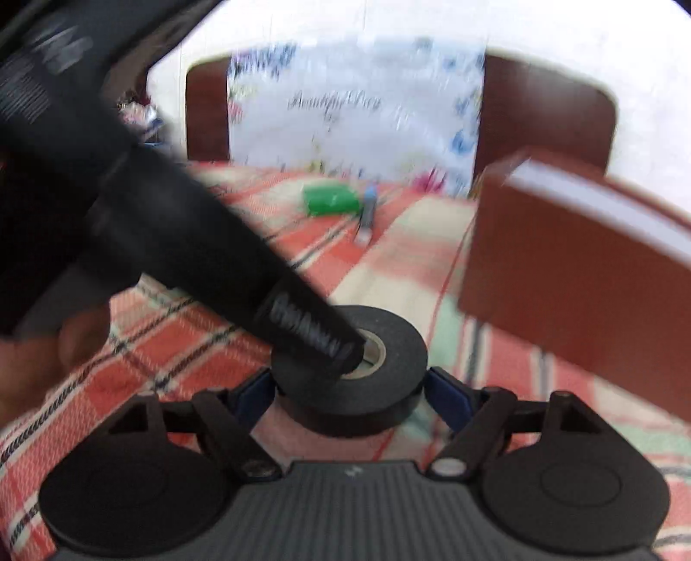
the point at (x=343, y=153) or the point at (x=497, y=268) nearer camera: the point at (x=497, y=268)
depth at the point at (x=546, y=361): 180 mm
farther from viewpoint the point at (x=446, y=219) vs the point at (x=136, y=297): the point at (x=446, y=219)
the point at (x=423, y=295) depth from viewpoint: 233 mm
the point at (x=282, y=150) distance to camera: 528 mm
